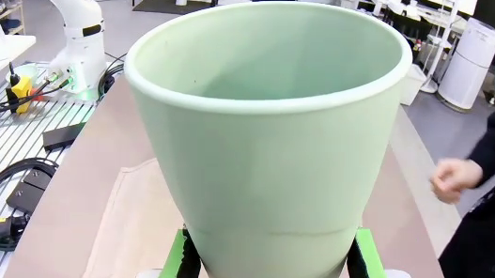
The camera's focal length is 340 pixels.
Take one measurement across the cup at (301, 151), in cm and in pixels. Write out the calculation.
Real size ≈ 9.5 cm
Edges: (244, 2), (343, 259)
Apparent size = √((343 − 244)² + (259 − 2)²) = 275 px
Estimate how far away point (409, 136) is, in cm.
235.4
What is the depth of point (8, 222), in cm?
47.0
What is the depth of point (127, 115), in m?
0.60
